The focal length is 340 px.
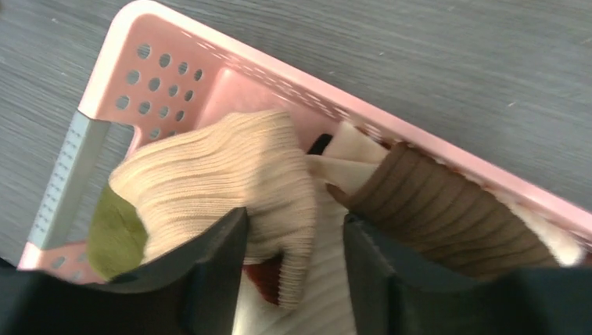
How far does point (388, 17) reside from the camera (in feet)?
0.686

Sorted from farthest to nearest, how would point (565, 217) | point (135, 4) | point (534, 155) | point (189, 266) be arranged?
1. point (534, 155)
2. point (135, 4)
3. point (565, 217)
4. point (189, 266)

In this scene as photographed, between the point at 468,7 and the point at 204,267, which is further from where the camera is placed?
the point at 468,7

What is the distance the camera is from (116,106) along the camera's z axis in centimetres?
17.9

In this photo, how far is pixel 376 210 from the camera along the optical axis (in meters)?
0.132

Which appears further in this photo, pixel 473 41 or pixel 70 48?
pixel 70 48

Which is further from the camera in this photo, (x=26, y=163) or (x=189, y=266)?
(x=26, y=163)

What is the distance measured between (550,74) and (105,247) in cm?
26.6

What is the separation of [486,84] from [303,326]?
0.166 m

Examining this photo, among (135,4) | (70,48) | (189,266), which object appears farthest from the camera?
(70,48)

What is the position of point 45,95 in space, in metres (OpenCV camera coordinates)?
(-0.213, -0.062, 0.289)

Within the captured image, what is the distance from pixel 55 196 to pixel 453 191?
0.630ft

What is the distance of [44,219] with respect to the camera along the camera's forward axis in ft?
0.587

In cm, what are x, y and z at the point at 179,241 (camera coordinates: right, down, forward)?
(-5.0, 3.2, 14.5)

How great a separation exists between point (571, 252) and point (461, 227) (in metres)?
0.039

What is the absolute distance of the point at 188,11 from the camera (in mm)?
248

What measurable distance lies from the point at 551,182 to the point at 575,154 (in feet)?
0.063

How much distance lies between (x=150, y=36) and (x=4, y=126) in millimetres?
231

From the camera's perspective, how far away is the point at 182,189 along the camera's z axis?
0.150 metres

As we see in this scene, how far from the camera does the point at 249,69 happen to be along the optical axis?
0.178 metres

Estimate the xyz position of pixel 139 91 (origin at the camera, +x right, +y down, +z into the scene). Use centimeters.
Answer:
(-8.5, -4.2, 18.6)

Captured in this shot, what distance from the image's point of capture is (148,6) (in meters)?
0.159

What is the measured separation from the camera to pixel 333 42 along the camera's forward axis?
0.718 ft
